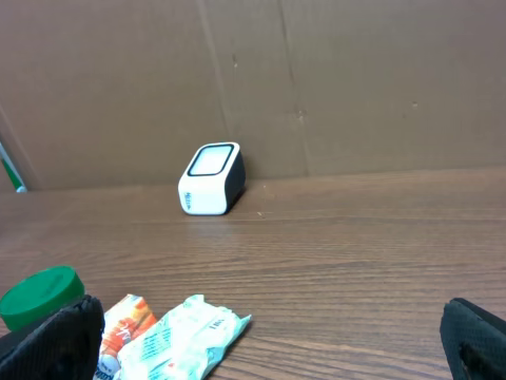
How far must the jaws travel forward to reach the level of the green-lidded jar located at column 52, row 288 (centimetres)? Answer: About 17.5 cm.
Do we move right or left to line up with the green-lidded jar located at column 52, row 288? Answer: left
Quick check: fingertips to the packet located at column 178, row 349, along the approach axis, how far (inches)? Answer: Approximately 5.6 in.
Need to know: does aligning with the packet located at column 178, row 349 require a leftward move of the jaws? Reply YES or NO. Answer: YES
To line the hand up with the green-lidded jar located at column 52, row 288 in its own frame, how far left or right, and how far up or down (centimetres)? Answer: 21.3 cm left, 14.4 cm down.
